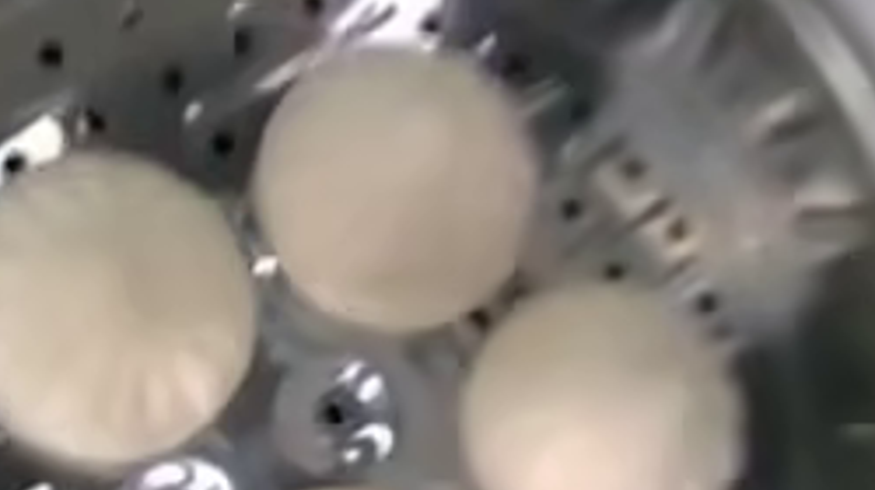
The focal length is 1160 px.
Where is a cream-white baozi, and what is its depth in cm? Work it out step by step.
Position in the image: (103, 281)
Opposite edges: (32, 175), (170, 451)
Apparent size = √((170 − 32)² + (451 − 175)²) = 309 px
Real size ≈ 7.4 cm
Depth = focal length × real size ÷ apparent size = 1160 × 7.4 ÷ 309 = 27.8 cm
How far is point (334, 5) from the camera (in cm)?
33.4
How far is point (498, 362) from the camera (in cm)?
30.5
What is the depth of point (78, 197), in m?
0.276
